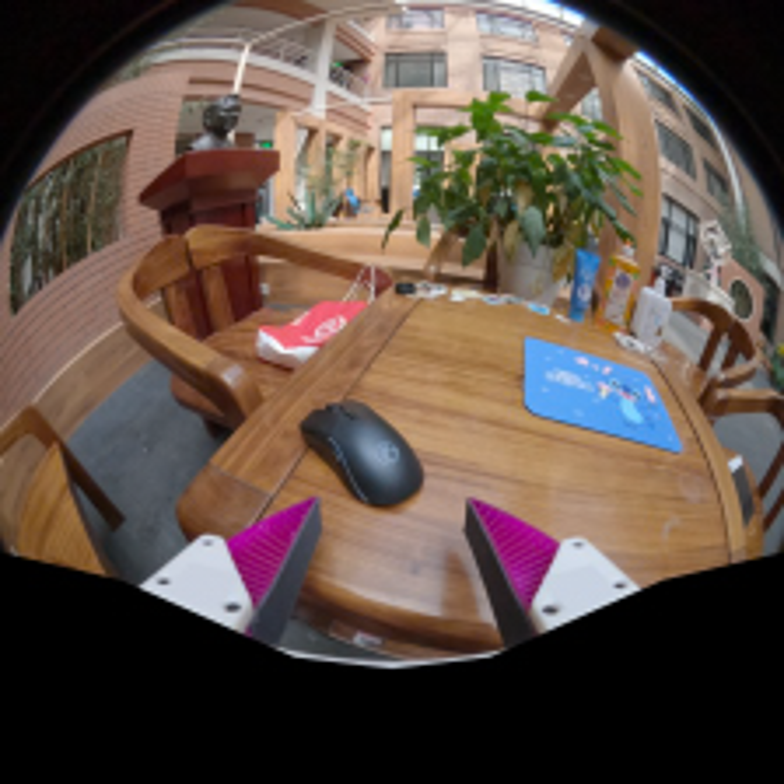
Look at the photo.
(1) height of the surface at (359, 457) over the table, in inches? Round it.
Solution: It's 1in up.
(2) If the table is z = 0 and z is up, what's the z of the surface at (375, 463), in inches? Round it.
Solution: Its height is 1in.
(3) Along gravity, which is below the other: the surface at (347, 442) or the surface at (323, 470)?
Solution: The surface at (323, 470) is lower.
